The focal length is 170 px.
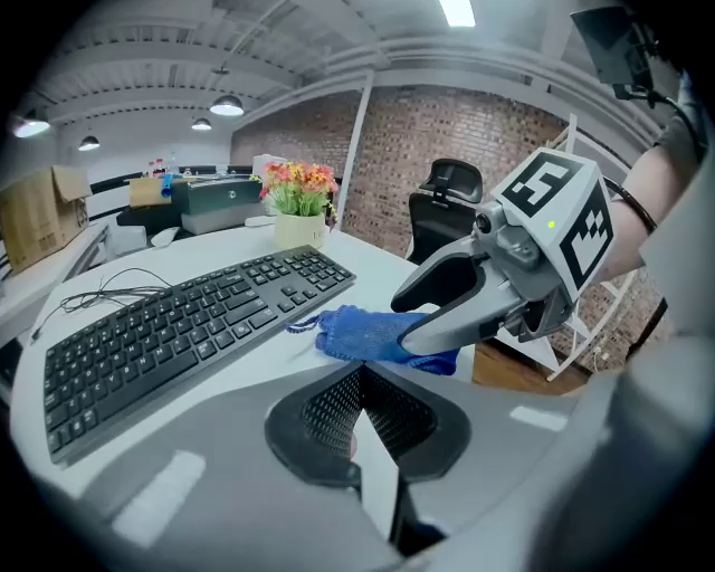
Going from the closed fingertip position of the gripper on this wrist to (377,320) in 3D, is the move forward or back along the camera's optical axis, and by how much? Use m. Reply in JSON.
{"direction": "forward", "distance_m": 0.050}

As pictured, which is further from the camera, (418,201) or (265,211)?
(418,201)

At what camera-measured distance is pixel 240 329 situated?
14.3 cm

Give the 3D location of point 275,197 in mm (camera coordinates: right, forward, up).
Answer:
(-169, 297, 172)

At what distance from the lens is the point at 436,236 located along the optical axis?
89.4 cm

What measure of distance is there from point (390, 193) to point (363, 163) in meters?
0.581

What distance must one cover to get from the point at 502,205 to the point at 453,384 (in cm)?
13.0

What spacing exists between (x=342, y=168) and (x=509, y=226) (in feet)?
8.654

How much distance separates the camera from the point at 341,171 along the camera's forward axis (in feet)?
7.151

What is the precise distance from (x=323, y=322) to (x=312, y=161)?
3.125 m

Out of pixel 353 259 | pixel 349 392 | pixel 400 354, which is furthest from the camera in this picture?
pixel 353 259

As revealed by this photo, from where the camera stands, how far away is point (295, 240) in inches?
13.27

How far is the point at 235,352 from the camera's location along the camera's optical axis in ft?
0.421

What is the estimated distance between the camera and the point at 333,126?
1.963 metres

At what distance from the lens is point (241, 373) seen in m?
0.122

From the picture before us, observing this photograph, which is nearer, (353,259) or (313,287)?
(313,287)

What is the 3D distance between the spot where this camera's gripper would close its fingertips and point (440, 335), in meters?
0.054

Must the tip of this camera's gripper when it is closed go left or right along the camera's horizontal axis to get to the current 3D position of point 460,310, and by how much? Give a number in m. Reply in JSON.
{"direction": "right", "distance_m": 0.065}

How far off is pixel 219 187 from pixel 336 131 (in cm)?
257.7

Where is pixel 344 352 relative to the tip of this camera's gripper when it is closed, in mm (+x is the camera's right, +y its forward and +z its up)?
(-22, 37, -10)

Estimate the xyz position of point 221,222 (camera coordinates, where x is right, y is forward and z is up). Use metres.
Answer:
(-0.384, 0.378, 0.167)

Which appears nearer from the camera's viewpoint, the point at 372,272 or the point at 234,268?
the point at 234,268

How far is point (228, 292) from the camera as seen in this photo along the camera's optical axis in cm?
17.0

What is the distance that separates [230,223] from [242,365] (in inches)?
18.05

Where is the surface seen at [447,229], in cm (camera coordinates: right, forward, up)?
(46.5, 81.6, 28.3)

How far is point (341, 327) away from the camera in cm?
15.5

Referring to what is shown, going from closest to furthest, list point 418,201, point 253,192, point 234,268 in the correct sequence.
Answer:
1. point 234,268
2. point 253,192
3. point 418,201
